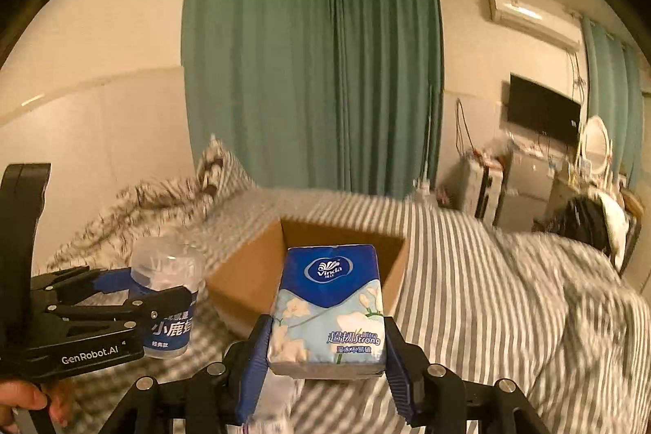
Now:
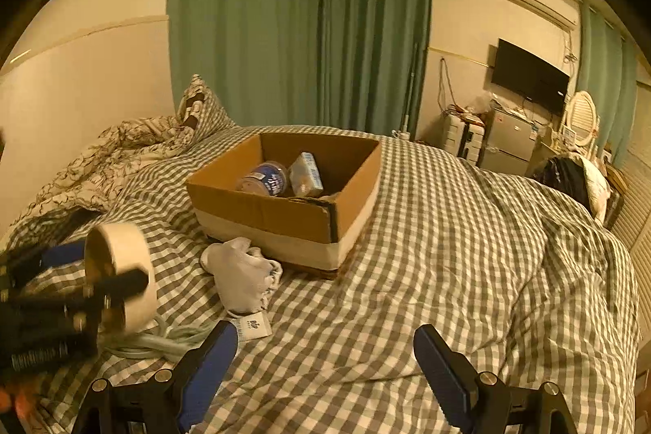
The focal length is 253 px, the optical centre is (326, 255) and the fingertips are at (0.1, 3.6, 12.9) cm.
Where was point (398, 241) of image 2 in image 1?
[420, 341]
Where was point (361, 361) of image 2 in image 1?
out of view
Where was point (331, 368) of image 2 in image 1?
out of view
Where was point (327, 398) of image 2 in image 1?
out of view
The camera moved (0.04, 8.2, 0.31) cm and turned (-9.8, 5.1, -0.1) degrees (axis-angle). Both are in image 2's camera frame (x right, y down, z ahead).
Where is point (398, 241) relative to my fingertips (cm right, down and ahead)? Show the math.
In image 1: (420, 341)
Lens distortion: too large to triangulate
Estimated depth: about 33.9 cm
Right of the camera: about 10.0 cm
Down from the camera: about -2.0 cm
Offset = (right, down, depth) - fingertips = (10.0, -2.0, 33.9) - (0.1, 3.6, 12.9) = (9.9, -5.6, 21.0) cm
If I closed now, would that point be between the fingertips? no
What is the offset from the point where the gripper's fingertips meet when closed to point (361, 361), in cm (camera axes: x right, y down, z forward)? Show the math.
In image 1: out of view, so can't triangulate
Estimated depth: about 21.6 cm
Right of the camera: about 3.3 cm
Down from the camera: about 9.7 cm
Offset = (right, down, depth) - fingertips = (3.3, 9.7, 21.6) - (0.1, 3.6, 12.9) = (3.2, 6.1, 8.7) cm
If I closed now, would that point be between the fingertips? no
